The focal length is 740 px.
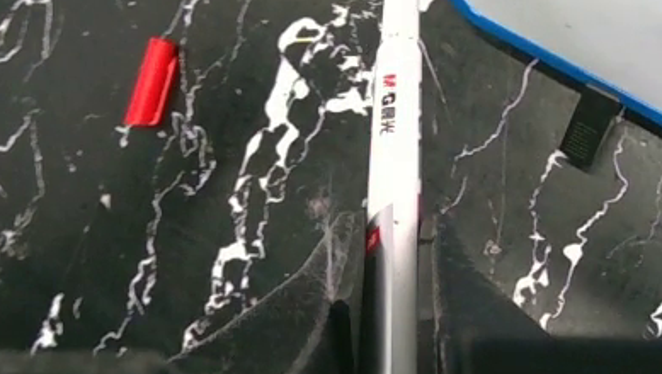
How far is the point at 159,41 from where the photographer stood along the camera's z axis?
346 millimetres

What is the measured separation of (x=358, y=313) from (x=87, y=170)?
29.8 cm

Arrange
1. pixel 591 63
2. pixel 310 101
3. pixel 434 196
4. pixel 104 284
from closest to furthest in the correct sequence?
pixel 591 63, pixel 434 196, pixel 310 101, pixel 104 284

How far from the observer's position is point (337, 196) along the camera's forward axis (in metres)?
0.32

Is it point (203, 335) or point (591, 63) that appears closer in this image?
point (591, 63)

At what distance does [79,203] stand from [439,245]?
0.951 ft

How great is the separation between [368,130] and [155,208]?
111mm

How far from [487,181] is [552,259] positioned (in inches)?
1.57

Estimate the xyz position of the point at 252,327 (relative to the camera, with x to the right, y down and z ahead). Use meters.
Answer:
(-0.009, 0.017, 0.092)

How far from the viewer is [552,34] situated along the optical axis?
0.818 ft

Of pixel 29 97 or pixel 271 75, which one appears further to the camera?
pixel 29 97

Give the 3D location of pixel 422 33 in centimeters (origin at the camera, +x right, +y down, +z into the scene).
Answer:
(3.9, -6.4, 30.2)

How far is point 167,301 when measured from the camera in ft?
1.16

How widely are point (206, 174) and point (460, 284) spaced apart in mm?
255

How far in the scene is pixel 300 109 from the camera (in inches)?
12.81

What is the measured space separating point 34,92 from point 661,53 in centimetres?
30.1

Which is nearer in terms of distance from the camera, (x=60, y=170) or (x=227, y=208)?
(x=227, y=208)

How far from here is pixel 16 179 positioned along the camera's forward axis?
391 mm

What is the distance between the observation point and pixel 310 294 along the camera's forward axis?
0.333 ft

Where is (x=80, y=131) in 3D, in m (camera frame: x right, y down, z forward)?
(-0.119, -0.027, 0.375)

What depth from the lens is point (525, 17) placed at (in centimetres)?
25.3

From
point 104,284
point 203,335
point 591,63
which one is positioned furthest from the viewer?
point 104,284

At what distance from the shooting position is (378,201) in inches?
5.53
